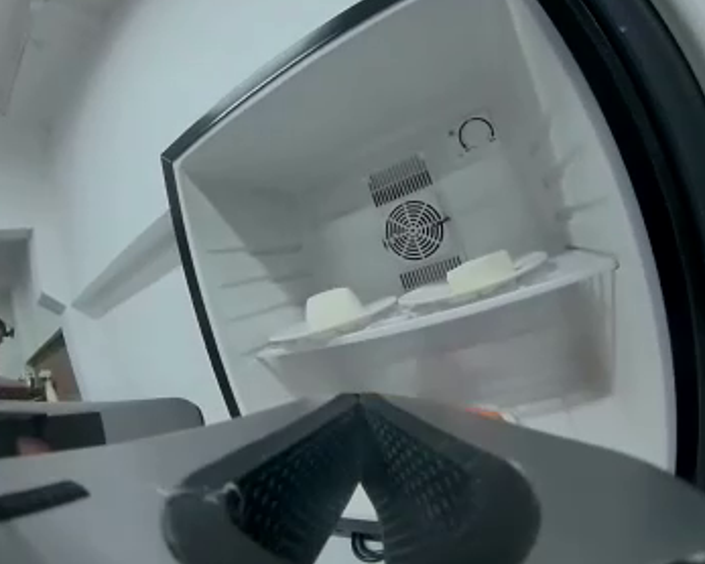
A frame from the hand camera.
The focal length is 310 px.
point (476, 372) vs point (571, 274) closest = point (571, 274)
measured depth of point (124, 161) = 113.3cm
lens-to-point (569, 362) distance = 34.0cm
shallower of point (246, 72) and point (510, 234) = point (510, 234)
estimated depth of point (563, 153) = 20.6cm
